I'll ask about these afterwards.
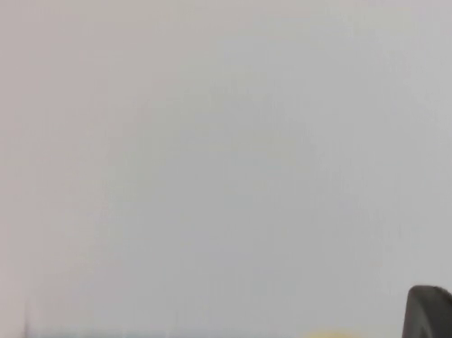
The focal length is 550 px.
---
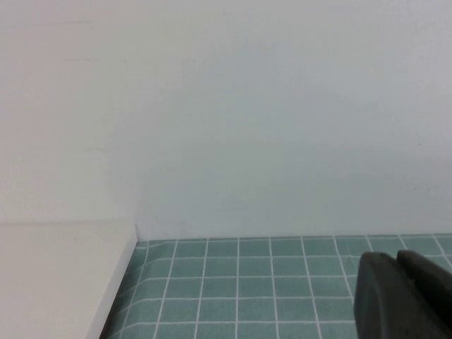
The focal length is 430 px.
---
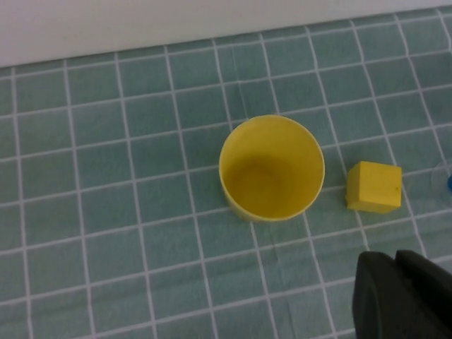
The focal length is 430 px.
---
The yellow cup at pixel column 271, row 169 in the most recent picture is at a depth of 42.5 centimetres.
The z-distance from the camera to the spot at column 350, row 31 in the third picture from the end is 57.2 centimetres.
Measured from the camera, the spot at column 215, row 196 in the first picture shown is 62.0 centimetres away.
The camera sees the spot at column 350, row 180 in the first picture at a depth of 61.0 centimetres.
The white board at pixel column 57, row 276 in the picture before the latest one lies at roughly 60.0 centimetres from the camera.
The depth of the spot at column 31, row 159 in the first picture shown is 61.5 centimetres.
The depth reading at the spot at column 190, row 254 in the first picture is 63.6 centimetres.
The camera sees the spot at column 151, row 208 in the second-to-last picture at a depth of 70.4 centimetres.
